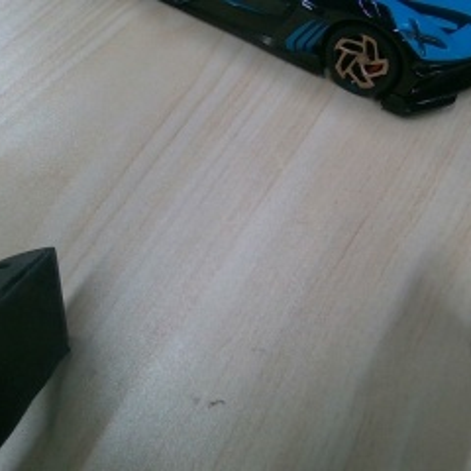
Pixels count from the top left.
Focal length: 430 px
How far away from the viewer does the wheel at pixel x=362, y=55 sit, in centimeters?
The depth is 12.1 centimeters.

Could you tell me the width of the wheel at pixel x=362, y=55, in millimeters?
22 millimeters wide.

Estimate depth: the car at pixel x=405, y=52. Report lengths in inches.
Close to 4.5 inches.

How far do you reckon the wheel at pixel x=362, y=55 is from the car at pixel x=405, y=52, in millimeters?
Roughly 12 millimeters in a straight line.

